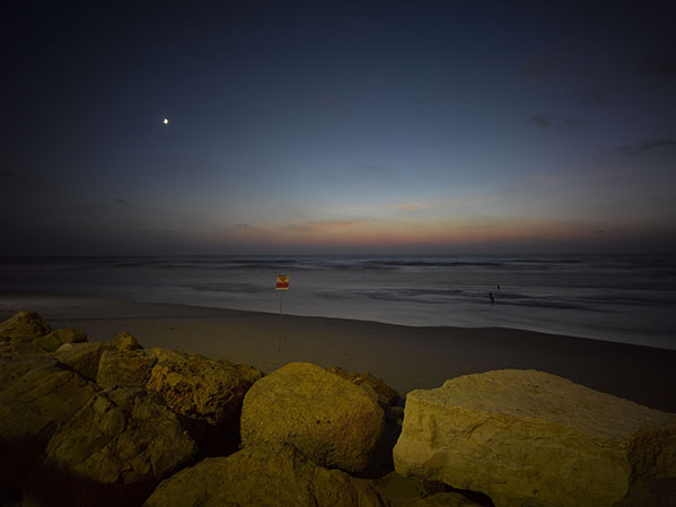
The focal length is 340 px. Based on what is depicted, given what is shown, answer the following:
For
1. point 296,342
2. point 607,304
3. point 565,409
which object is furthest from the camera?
point 607,304

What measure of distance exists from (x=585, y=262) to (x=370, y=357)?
82041 mm

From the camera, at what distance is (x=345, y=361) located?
309 inches

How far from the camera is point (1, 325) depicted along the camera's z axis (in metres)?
6.27

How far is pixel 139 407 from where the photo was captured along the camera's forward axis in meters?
2.89

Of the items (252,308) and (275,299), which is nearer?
(252,308)

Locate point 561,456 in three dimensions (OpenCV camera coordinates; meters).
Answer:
(1.74, 1.59, 2.63)

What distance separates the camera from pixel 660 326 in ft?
42.2

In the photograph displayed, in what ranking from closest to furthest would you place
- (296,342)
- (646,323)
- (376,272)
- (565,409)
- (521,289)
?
(565,409)
(296,342)
(646,323)
(521,289)
(376,272)

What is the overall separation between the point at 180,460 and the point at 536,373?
3.76 metres

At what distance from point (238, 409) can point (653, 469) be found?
12.5ft

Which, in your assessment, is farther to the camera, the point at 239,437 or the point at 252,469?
the point at 239,437

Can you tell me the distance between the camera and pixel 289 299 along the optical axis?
20.1 meters

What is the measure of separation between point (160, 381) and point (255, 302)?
1538 centimetres

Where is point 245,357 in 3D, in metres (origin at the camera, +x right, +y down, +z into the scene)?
(-2.21, 2.49, 8.09)

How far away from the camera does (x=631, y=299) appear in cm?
2003

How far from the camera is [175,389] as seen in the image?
12.1 feet

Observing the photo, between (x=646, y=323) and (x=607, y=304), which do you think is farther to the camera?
(x=607, y=304)

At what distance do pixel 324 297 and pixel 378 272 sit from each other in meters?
29.6

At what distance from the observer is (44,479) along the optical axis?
2.41 meters

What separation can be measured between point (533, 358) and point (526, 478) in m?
6.65

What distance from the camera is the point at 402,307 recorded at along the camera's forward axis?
57.0 ft

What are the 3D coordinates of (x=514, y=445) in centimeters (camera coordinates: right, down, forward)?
(144, 158, 277)
